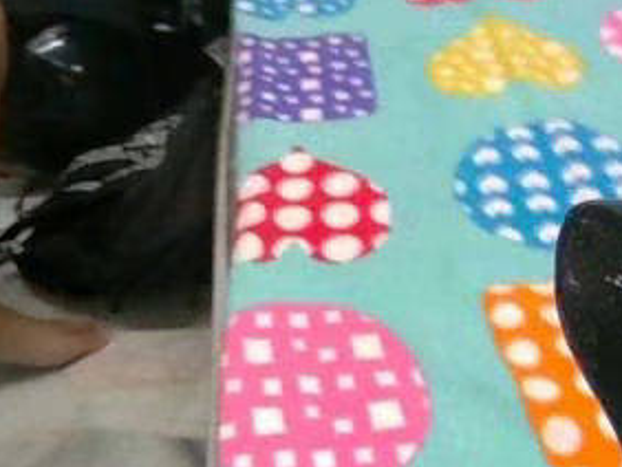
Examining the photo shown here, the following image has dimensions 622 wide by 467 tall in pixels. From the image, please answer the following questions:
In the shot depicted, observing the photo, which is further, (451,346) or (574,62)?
(574,62)

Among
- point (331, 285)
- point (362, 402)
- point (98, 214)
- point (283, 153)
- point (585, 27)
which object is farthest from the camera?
point (98, 214)

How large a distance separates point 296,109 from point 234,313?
0.232m

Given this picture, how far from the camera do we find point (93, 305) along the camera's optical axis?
1.102 m

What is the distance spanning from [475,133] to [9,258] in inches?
28.63

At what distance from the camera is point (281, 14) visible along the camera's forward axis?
0.837 meters

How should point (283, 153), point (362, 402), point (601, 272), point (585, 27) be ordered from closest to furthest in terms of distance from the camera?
point (601, 272), point (362, 402), point (283, 153), point (585, 27)

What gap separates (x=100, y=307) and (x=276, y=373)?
637 millimetres

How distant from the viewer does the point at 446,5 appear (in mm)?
827

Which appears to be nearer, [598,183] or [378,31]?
[598,183]

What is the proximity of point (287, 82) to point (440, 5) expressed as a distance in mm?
179

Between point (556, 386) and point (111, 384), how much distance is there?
0.652m

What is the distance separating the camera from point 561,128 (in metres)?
0.672

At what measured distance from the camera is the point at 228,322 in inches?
21.16

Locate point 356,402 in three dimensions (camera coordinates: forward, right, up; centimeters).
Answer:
(49.2, 2.3, -8.9)

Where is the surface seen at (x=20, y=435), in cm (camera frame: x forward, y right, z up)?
(98.4, -32.1, -22.3)

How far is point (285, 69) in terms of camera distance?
0.766m

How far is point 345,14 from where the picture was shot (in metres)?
0.830

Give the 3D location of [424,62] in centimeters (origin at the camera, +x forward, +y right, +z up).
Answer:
(75.5, 9.4, 14.3)

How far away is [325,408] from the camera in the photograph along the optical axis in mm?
490

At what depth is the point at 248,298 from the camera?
0.553 metres

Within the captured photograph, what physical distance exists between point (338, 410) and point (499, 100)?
1.055 feet

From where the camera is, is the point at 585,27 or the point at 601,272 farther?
the point at 585,27
